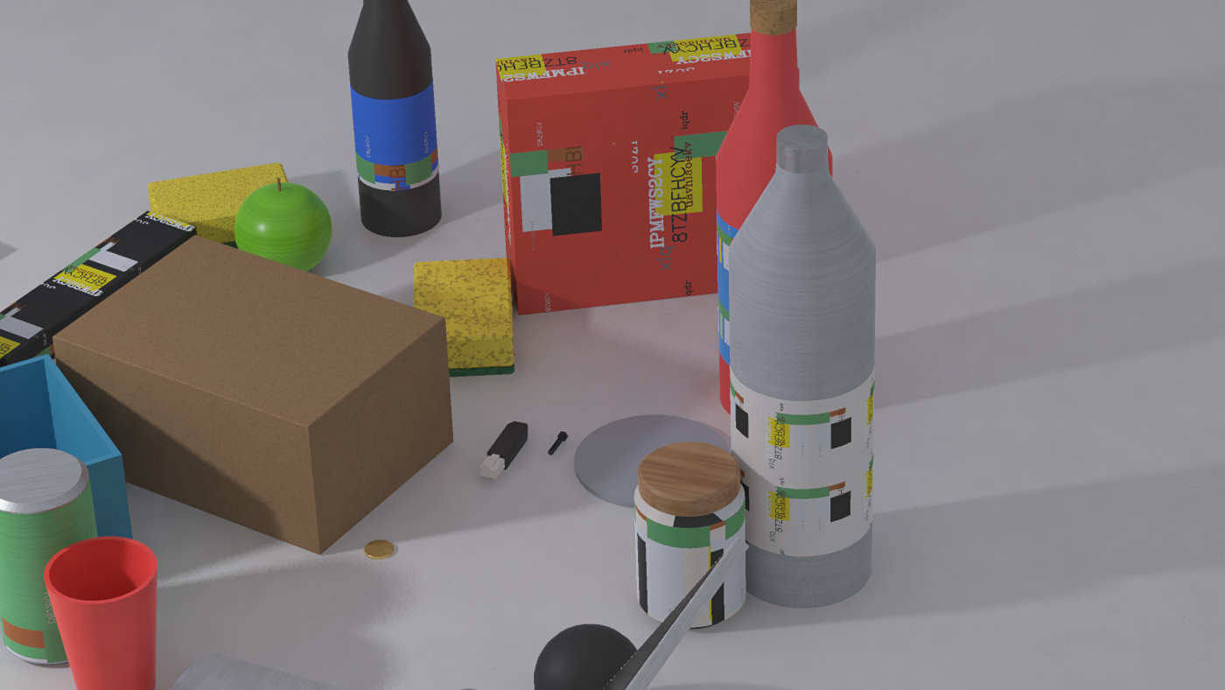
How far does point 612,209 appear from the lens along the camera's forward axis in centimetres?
241.6

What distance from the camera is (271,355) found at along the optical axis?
223.2 centimetres

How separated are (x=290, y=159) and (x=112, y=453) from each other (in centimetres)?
52.8

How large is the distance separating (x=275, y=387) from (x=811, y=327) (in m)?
0.37

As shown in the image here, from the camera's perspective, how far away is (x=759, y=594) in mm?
2162

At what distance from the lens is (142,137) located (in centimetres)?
268.5

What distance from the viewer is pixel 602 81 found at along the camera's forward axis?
2372 millimetres

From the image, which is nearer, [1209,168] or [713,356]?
[713,356]

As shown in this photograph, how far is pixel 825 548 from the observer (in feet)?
7.00

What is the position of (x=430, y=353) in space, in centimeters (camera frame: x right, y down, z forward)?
(-11.9, 0.5, 226.3)

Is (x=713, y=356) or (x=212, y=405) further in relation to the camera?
(x=713, y=356)

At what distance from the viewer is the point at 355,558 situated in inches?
87.14

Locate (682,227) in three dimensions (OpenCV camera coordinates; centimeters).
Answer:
(4.9, -8.3, 243.3)

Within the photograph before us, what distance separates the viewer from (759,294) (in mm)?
2041

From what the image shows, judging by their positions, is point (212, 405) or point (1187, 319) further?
point (1187, 319)

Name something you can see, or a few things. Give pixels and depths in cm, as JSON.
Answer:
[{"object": "box", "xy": [615, 169], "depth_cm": 239.9}, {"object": "bolt", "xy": [557, 442], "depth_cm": 230.8}]

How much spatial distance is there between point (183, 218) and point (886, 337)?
20.52 inches

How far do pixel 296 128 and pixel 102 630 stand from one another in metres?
0.73
